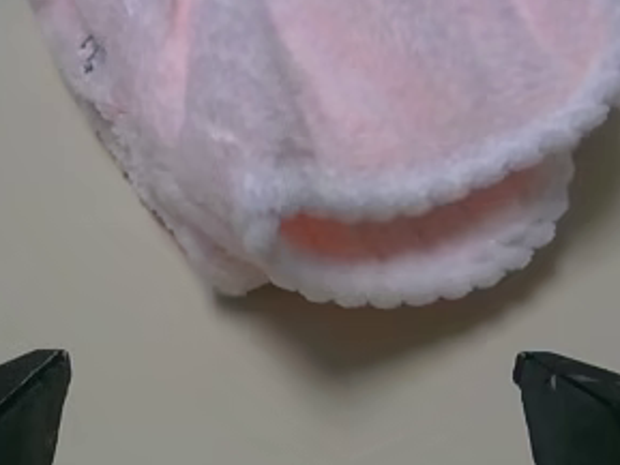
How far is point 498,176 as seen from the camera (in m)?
0.189

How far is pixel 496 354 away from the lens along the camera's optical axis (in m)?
0.192

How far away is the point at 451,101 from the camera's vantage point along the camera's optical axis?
20.0cm

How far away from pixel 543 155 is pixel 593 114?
1.5 centimetres

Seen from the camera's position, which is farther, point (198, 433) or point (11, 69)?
point (11, 69)

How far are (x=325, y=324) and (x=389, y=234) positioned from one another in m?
0.026

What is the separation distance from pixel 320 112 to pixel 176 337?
60mm

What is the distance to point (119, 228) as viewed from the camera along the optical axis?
21.2cm

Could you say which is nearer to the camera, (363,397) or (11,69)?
(363,397)

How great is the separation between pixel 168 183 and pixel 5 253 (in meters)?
0.047

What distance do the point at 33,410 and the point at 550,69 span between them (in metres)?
0.154

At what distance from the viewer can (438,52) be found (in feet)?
0.680

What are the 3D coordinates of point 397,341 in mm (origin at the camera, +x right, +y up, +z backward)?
(19, -25, -193)

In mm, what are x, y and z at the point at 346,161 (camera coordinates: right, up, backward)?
(7, 15, -188)

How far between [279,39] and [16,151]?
81mm

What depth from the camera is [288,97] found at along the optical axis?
0.628ft

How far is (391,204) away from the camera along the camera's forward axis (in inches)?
7.05

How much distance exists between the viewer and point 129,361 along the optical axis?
0.184 meters

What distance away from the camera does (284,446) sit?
0.173 meters

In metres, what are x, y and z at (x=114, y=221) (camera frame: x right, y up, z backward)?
(-0.050, 0.003, -0.213)
